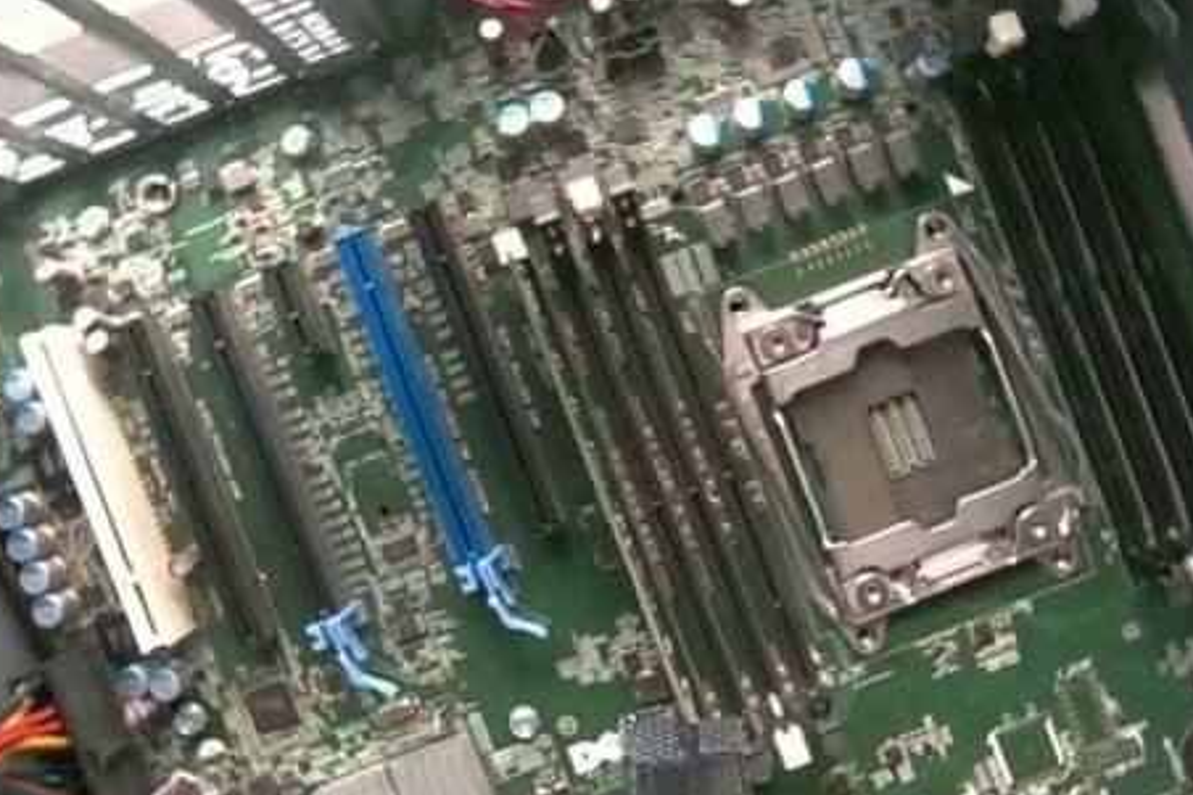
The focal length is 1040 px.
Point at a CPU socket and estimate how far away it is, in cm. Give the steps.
Position in the image: (896, 405)
Edges: (849, 284), (967, 581)
Size in the image = √((967 − 849)² + (581 − 284)²) = 320 px
True size ≈ 8.4 cm
Depth = focal length × true size ÷ size in the image = 1040 × 8.4 ÷ 320 = 27.3 cm
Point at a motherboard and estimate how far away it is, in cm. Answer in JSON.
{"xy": [721, 342], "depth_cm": 27.6}
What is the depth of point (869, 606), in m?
0.271
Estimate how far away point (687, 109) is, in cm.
27.7
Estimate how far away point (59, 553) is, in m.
0.276
